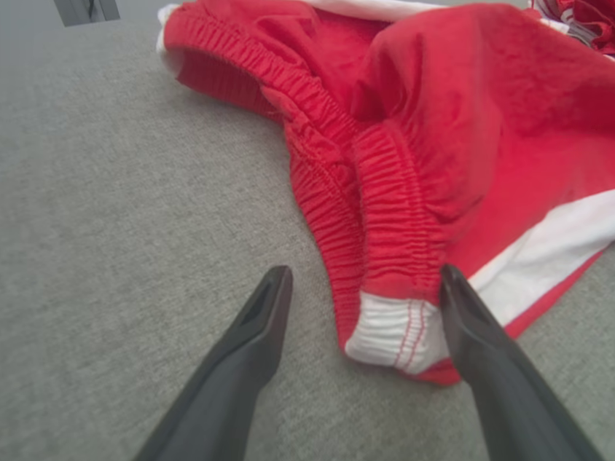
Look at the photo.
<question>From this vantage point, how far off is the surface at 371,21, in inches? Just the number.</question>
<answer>8.4</answer>
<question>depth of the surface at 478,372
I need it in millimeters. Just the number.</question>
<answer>69</answer>
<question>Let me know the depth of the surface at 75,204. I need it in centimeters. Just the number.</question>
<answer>14.0</answer>
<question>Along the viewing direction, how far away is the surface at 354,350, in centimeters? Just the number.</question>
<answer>9.9</answer>
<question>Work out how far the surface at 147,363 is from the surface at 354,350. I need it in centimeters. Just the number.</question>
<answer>5.6</answer>
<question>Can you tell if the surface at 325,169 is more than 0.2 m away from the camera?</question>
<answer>No.</answer>
